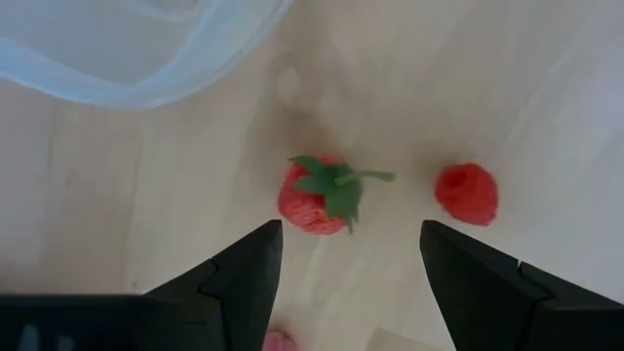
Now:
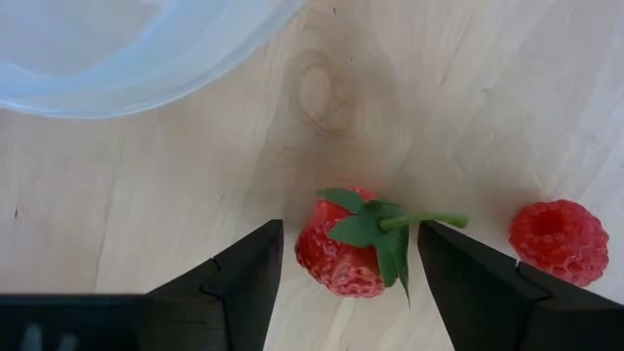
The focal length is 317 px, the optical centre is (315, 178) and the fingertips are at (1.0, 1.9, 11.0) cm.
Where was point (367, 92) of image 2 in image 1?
[327, 84]
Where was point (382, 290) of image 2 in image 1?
[338, 228]
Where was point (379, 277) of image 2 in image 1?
[332, 217]
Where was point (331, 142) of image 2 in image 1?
[302, 121]
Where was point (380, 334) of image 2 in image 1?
[342, 265]
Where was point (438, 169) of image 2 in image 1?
[381, 140]
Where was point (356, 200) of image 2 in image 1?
[318, 162]
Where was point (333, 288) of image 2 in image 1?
[301, 225]
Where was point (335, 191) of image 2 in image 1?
[303, 159]
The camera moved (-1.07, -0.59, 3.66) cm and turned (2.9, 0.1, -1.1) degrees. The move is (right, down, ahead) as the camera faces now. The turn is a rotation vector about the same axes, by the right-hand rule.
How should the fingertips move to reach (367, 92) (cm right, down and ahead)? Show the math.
In image 1: (327, 84)
Lens distortion: small
Corrected for the turn = (327, 84) rotated by (-2.9, -0.1, 1.1) degrees = (328, 101)
Parallax in x = 328 - 367 = -39 px
Pixels from centre = 328 - 315 = 13 px
Depth = (focal length * move right - pixels from centre * move ahead) / parallax = (317 * (-1.07) - 13 * 3.66) / (-39) = (-339.19 - 47.58) / (-39) = -386.77 / (-39) = 9.9 cm
Right of the camera = (x - centre x) * depth / focal length = (367 - 315) * 9.9 / 317 = 1.6 cm
Down from the camera = (y - centre y) * depth / focal length = (92 - 178) * 9.9 / 317 = -2.7 cm
Offset = (right, down, depth) - fingertips = (1.6, -2.7, 9.9) - (1.0, 1.9, 11.0) = (0.6, -4.6, -1.1) cm
Is that point where the fingertips would close? no
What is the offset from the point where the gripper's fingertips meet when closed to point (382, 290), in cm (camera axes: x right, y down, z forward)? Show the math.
In image 1: (338, 228)
Lens distortion: small
Corrected for the turn = (338, 228) rotated by (-2.9, -0.1, 1.1) degrees = (337, 245)
Parallax in x = 337 - 382 = -45 px
Pixels from centre = 337 - 315 = 22 px
Depth = (focal length * move right - pixels from centre * move ahead) / parallax = (317 * (-1.07) - 22 * 3.66) / (-45) = (-339.19 - 80.52) / (-45) = -419.71 / (-45) = 9.3 cm
Right of the camera = (x - centre x) * depth / focal length = (382 - 315) * 9.3 / 317 = 2.0 cm
Down from the camera = (y - centre y) * depth / focal length = (290 - 178) * 9.3 / 317 = 3.3 cm
Offset = (right, down, depth) - fingertips = (2.0, 3.3, 9.3) - (1.0, 1.9, 11.0) = (1.0, 1.4, -1.7) cm
Is that point where the fingertips would close? yes
